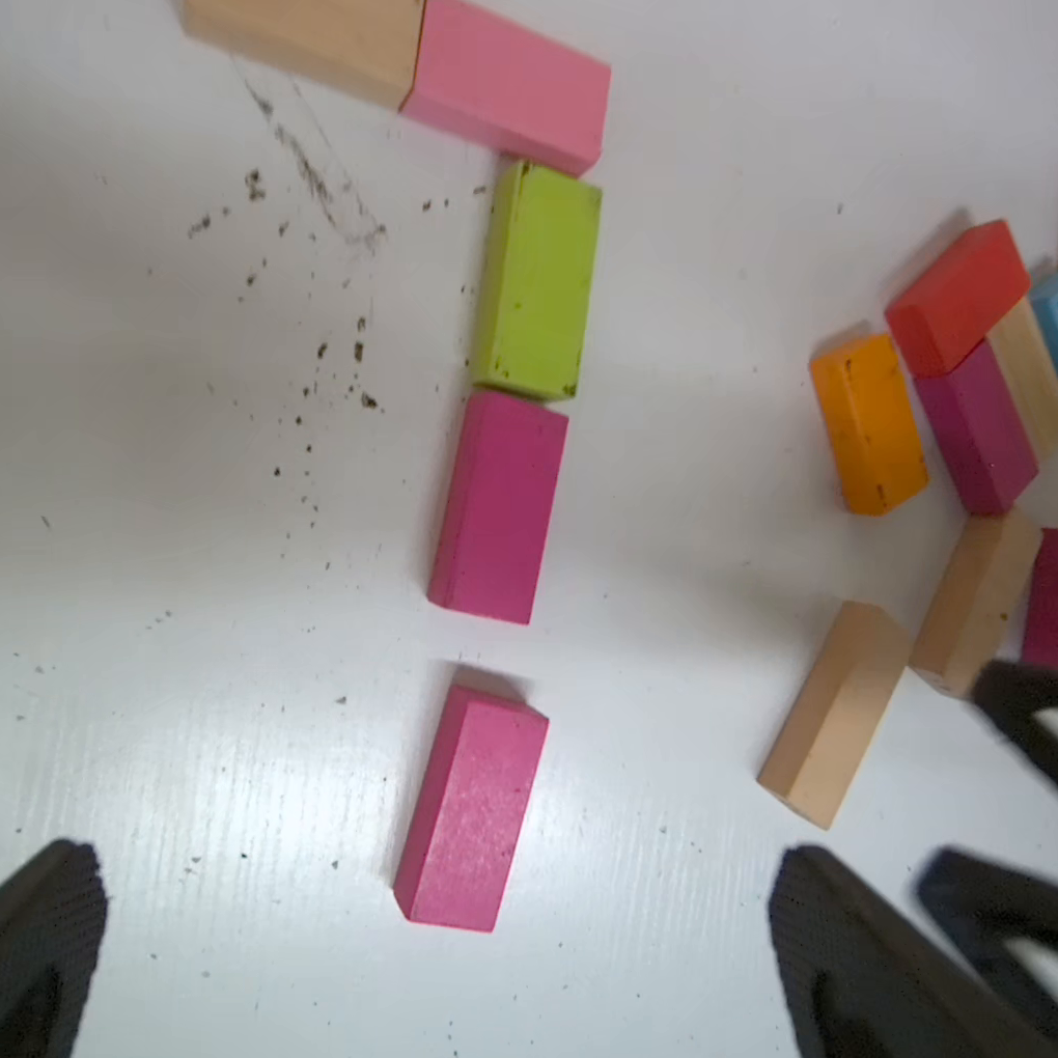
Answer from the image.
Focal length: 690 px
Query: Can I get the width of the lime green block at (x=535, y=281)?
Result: 3.3 centimetres
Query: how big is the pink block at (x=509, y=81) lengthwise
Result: 5.8 centimetres
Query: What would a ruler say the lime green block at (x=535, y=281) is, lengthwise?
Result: 6.3 centimetres
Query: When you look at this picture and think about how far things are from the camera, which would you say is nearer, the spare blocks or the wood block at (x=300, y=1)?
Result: the wood block
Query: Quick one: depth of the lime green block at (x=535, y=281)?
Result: 20.1 centimetres
